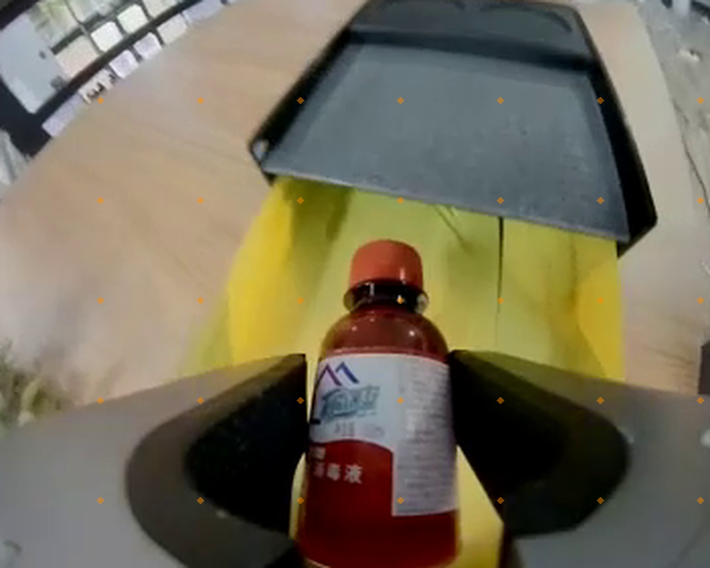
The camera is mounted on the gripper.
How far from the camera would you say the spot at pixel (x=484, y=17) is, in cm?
About 17.3cm.
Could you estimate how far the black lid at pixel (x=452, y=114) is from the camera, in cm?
About 15.5cm.
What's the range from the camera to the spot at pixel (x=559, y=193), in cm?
About 12.5cm.
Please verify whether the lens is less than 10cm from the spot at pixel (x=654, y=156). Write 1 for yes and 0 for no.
0
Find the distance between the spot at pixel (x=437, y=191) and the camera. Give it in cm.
About 13.8cm.
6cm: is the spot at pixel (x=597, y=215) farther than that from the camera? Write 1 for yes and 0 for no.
1
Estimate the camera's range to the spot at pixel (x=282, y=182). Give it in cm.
About 17.4cm.
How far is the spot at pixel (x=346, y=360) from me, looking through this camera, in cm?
About 9.0cm.
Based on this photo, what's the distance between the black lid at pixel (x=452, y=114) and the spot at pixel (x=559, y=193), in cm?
About 7.8cm.
